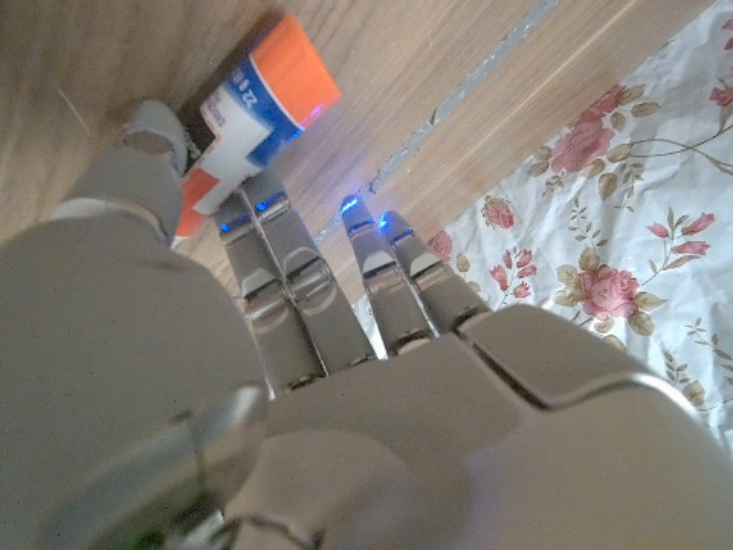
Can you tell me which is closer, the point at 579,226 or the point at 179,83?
the point at 179,83

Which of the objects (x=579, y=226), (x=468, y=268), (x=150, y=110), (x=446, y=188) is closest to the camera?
(x=150, y=110)

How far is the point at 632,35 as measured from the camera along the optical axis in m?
0.309

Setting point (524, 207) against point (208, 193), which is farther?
point (524, 207)

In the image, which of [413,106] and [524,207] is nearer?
[413,106]

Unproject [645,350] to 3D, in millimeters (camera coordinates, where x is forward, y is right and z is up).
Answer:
(372, 289, -73)

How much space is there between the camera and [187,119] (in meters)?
0.124

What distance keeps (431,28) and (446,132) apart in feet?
0.315

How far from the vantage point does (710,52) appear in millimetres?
359

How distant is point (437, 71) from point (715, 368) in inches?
14.94

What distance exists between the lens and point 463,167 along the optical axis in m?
0.336

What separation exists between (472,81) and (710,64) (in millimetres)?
311

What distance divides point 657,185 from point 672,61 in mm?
120

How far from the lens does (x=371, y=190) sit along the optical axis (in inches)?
10.00

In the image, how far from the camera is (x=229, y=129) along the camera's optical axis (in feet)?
0.360

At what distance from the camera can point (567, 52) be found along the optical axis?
260 mm

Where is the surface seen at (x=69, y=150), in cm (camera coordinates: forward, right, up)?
(10.8, -9.8, 3.7)

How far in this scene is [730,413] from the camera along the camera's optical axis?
1.111 ft

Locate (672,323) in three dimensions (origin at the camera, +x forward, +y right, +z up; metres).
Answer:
(0.360, 0.305, -0.045)

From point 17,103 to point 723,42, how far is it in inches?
21.16

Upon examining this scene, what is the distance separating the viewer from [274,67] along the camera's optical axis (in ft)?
0.353

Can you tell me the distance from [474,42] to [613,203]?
0.951 ft

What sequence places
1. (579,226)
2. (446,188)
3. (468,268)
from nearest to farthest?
(446,188)
(579,226)
(468,268)
